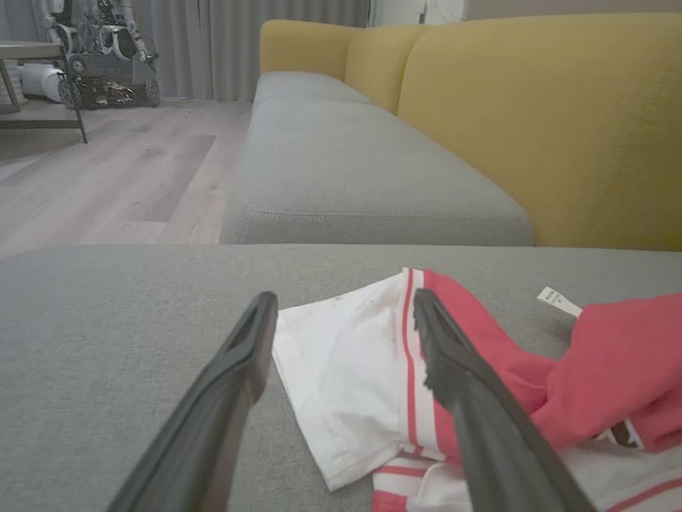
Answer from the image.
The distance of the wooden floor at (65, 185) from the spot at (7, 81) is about 66 in.
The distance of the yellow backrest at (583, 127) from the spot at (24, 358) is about 31 in.
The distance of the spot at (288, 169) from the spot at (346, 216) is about 6 in.
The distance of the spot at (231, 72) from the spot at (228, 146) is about 66 in.
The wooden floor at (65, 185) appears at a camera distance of 53 in.
